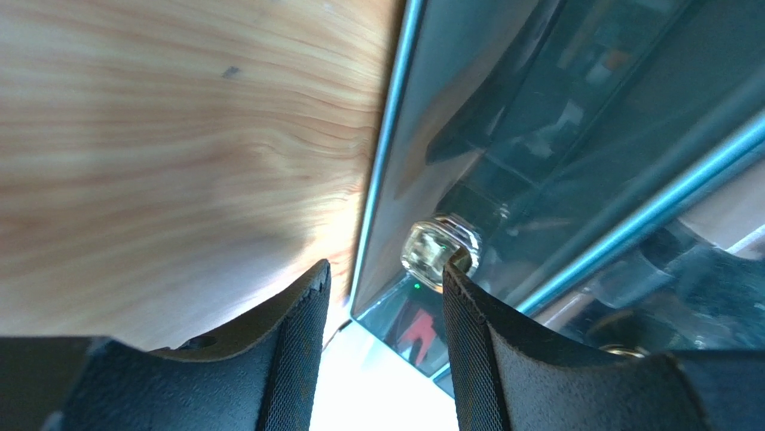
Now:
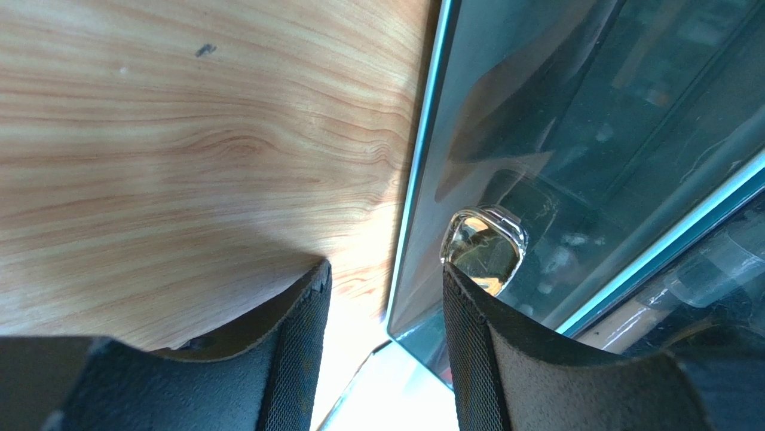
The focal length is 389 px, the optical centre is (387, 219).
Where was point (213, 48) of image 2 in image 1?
[235, 69]
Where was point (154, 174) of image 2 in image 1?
[179, 183]
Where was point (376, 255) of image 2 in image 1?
[348, 240]
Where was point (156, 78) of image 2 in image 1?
[190, 100]
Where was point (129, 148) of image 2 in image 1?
[162, 162]
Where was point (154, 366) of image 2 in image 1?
on the gripper
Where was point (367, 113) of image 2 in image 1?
[353, 114]
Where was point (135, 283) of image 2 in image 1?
[152, 281]
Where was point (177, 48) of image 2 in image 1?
[209, 73]
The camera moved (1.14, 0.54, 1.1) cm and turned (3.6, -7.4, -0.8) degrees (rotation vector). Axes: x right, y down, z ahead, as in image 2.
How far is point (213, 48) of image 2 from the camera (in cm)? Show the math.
In image 1: (235, 69)
Lens distortion: small
Corrected for the turn = (235, 69) rotated by (-3.6, 7.4, 0.8) degrees = (295, 100)
Disparity in x = 295 - 213 = 82 px
Pixels from centre = 295 - 387 = -92 px
Depth = (focal length · move right - pixels from centre · move ahead) / disparity = (389 · 1.14 - (-92) · 1.1) / 82 = (443.46 - (-101.2)) / 82 = 544.66 / 82 = 6.6 cm
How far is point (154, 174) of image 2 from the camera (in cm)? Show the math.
In image 1: (179, 183)
Lens distortion: small
Corrected for the turn = (179, 183) rotated by (-3.6, 7.4, 0.8) degrees = (241, 207)
Disparity in x = 241 - 154 = 87 px
Pixels from centre = 241 - 387 = -146 px
Depth = (focal length · move right - pixels from centre · move ahead) / disparity = (389 · 1.14 - (-146) · 1.1) / 87 = (443.46 - (-160.6)) / 87 = 604.06 / 87 = 6.9 cm
